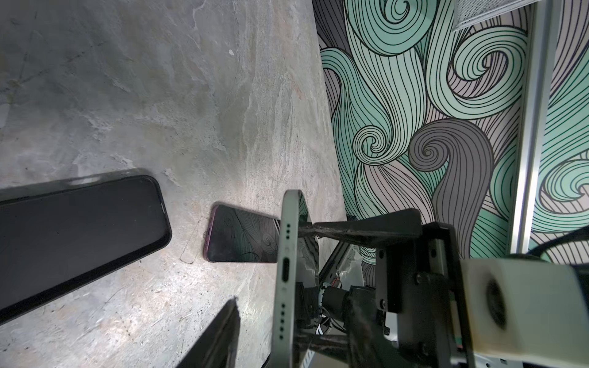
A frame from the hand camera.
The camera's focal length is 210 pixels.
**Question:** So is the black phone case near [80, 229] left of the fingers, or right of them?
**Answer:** For the black phone case, it's left.

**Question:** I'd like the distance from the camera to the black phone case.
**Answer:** Looks like 0.173 meters.

